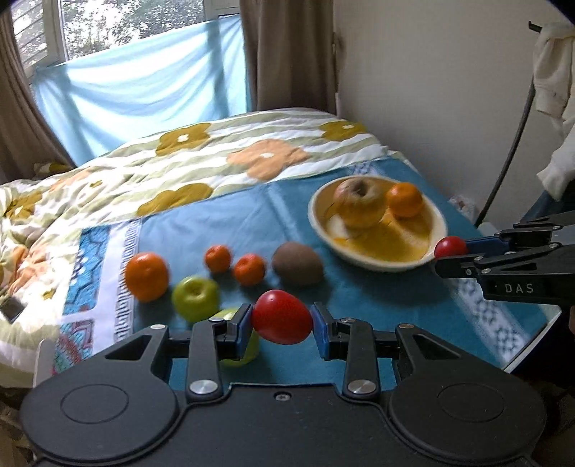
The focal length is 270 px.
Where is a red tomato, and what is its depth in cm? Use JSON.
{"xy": [280, 318], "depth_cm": 13.5}
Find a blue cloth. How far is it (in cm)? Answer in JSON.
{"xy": [100, 101], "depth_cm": 112.9}
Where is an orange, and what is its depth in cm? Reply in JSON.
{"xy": [146, 274], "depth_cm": 28.5}
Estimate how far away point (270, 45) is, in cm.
114.6
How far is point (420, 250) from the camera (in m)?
0.343
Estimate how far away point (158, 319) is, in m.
0.292
